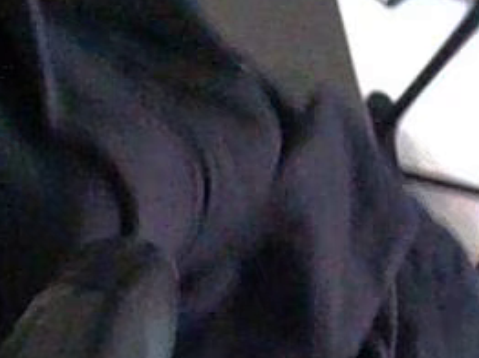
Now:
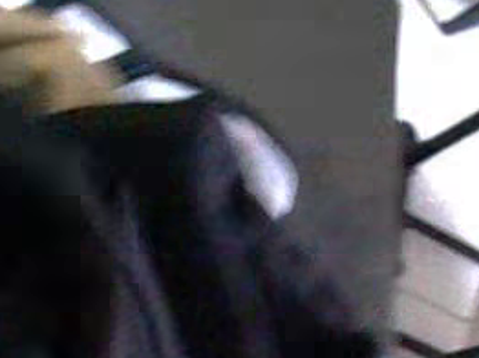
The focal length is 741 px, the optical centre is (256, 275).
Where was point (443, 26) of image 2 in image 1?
[387, 3]
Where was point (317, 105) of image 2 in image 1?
[267, 33]
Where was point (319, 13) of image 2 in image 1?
out of view
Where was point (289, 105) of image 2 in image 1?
[243, 35]
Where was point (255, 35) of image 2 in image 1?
out of view
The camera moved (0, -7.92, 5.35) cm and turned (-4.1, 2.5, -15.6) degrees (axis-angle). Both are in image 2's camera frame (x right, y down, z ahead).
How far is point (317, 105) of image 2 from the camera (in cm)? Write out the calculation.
Match in image 1: (267, 33)
Lens distortion: small
With the camera's turn undone = (267, 33) rotated by (4.1, -2.5, 15.6) degrees = (308, -18)
Parallax in y = -18 − 105 = -123 px
Pixels from centre = -18 − 275 = -293 px
Depth = (focal length × move down − pixels from centre × move ahead) ÷ parallax = (741 × (-7.92) − (-293) × 5.35) ÷ (-123) = (-5868.72 − (-1567.55)) ÷ (-123) = -4301.17 ÷ (-123) = 35.0 cm
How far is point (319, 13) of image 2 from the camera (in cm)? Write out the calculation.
Match in image 1: out of view, so can't triangulate
Depth by eye ≈ 36.5 cm
